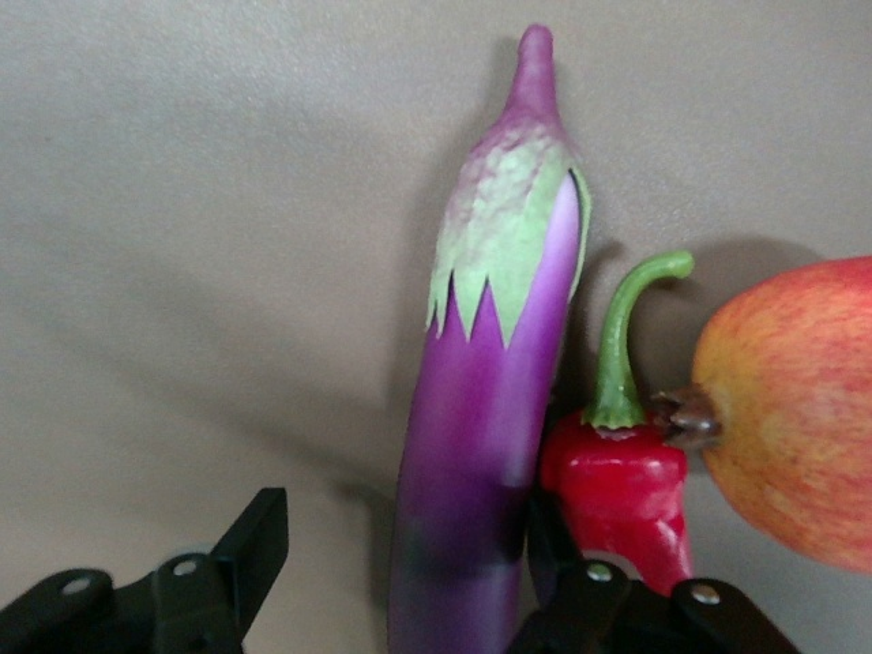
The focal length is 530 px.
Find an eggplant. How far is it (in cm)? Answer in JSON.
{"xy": [478, 408], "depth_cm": 12.8}
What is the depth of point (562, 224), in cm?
12.1
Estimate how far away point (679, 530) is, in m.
0.139
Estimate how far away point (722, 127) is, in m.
0.145
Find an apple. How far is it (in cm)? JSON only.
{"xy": [797, 408], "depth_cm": 10.9}
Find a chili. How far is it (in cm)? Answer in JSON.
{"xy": [621, 478], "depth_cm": 13.7}
